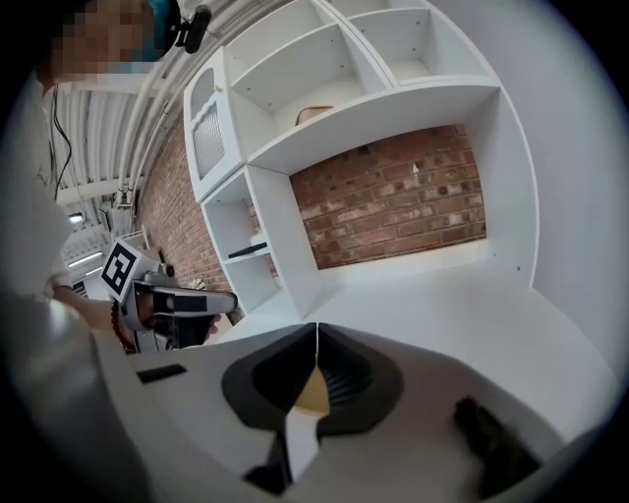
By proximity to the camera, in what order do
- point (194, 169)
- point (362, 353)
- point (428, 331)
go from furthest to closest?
1. point (194, 169)
2. point (428, 331)
3. point (362, 353)

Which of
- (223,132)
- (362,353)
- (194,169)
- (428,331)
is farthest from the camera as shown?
(194,169)

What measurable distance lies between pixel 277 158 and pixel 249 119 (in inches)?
8.06

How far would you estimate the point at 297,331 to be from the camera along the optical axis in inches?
3.72

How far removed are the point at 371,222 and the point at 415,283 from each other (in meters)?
0.30

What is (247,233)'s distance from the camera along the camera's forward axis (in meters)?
0.66

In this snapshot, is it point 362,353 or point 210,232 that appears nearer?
point 362,353

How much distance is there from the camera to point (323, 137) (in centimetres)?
34.7

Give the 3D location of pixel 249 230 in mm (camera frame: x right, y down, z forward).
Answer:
(-322, -95, 668)

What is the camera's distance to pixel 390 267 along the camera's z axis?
0.53 m

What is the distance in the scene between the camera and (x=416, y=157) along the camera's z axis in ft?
1.50

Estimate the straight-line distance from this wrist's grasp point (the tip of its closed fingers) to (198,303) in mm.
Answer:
142

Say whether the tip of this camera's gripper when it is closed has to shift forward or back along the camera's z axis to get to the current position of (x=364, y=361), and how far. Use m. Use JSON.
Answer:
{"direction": "back", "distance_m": 0.048}

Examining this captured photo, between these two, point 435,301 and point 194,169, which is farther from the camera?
point 194,169

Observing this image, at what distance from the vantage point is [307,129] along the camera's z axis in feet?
0.95

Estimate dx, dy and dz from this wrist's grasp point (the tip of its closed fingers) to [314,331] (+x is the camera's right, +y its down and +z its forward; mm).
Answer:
(5, 7, -5)

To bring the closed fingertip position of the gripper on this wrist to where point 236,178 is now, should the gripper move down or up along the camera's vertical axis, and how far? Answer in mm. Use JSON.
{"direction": "up", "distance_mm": 270}

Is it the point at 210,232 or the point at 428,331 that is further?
the point at 210,232

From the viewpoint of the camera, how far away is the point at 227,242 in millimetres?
554

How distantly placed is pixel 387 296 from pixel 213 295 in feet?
1.54

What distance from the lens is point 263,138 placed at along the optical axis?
1.456 feet

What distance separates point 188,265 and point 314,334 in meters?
1.85

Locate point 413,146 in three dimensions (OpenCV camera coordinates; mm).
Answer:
(377, -405, 448)

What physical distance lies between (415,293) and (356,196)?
1.396 ft

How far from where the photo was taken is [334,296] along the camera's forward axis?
551 mm

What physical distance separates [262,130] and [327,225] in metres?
0.47

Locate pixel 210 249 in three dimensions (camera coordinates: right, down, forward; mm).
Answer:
(-856, -10, 1050)
